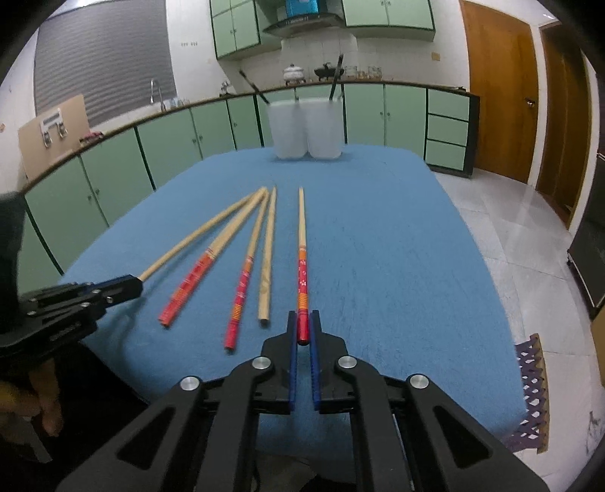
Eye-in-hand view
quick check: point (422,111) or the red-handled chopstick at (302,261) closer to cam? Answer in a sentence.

Comparing point (422,111) with the red-handled chopstick at (302,261), the nearer to the camera is the red-handled chopstick at (302,261).

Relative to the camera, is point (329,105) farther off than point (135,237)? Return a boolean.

true

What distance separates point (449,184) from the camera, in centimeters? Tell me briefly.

The distance between the lens and point (449,184) is 152.8 centimeters.

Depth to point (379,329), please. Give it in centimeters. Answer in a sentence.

Seen from the camera, point (379,329) lies at a depth of 14.2 centimeters.

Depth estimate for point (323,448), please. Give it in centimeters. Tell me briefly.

From the lens, point (323,448) is about 8.9 centimeters away.

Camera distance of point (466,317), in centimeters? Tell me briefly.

The depth of point (466,317) is 13.6 centimeters.

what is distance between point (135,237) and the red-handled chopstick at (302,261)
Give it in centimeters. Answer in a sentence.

The Euclidean distance from point (135,237) to the red-handled chopstick at (302,261) measures 27.5 centimeters.

